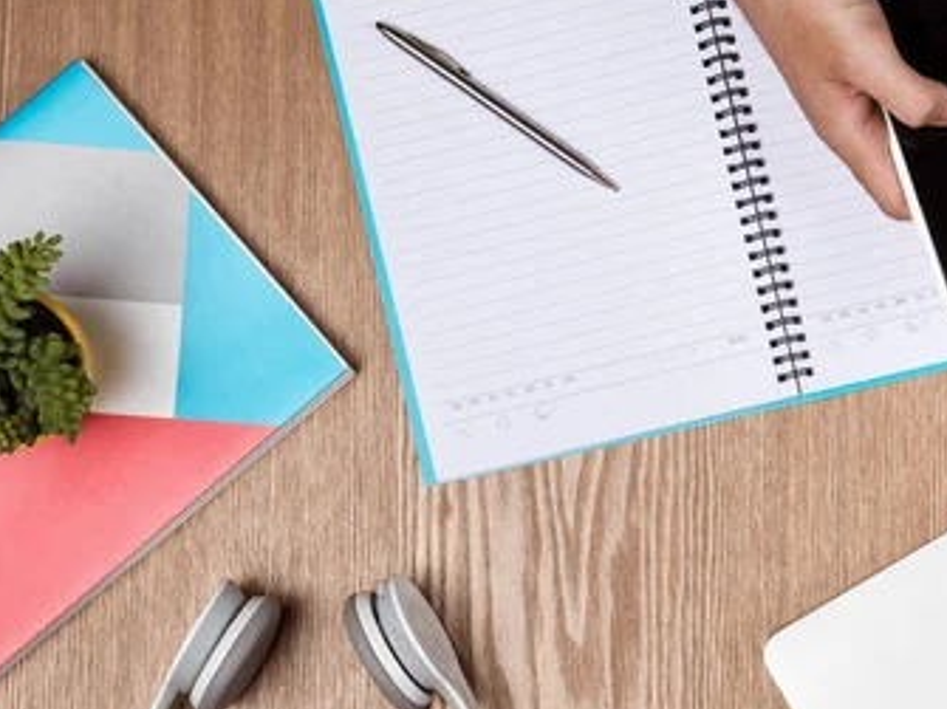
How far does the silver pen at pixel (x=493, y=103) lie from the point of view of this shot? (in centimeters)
That's 97.2 cm.
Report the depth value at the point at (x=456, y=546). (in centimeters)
98.2 cm from the camera.
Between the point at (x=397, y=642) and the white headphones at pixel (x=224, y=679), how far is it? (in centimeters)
The distance is about 8.4 cm.
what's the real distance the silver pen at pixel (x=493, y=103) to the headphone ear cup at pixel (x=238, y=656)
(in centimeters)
About 28.4 cm apart.
